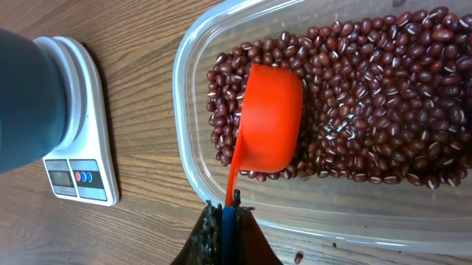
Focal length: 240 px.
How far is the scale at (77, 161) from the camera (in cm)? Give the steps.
Real size: about 21.4 cm
Edges: (58, 37), (85, 202)
Size in the image = sqrt((85 - 58)^2 + (202 - 37)^2) = 167 px
Distance from the camera = focal length * real size / size in the image = 240 * 21.4 / 167 = 30.8 cm
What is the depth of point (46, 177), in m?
0.409
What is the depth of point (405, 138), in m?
0.125
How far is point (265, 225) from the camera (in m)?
0.202
